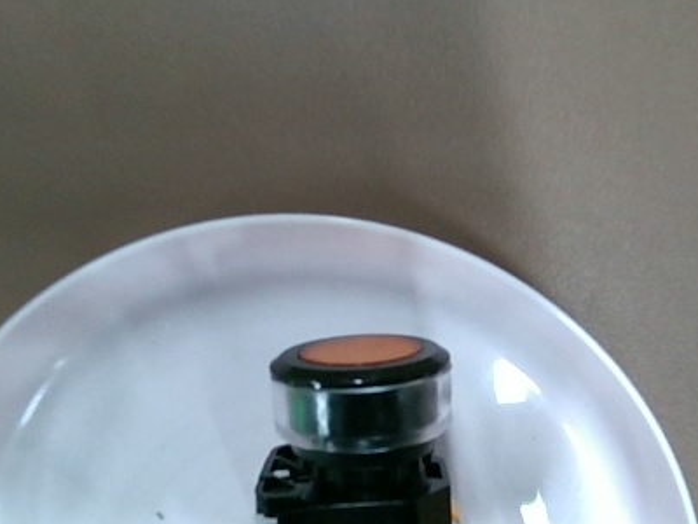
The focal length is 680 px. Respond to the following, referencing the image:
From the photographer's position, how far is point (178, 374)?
0.523 feet

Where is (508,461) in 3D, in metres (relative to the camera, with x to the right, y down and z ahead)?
(0.037, 0.047, 0.152)

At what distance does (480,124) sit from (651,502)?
0.096 metres

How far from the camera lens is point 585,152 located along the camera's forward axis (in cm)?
15.6

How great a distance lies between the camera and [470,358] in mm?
151

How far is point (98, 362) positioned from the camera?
16.1 centimetres

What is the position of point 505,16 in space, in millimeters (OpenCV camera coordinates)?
(36, -56, 157)

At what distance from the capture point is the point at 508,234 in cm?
15.8

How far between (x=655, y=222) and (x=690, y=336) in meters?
0.029

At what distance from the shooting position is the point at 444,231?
0.160 meters

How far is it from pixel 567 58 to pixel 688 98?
3.0 cm

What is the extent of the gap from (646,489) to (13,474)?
0.149 metres

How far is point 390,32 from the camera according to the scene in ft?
0.522

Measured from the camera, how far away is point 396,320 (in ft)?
0.502

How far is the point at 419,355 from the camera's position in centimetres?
12.5

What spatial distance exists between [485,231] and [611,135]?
37 mm

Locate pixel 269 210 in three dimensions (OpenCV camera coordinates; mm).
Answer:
(-18, -12, 163)

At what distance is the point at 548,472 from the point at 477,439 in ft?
0.061
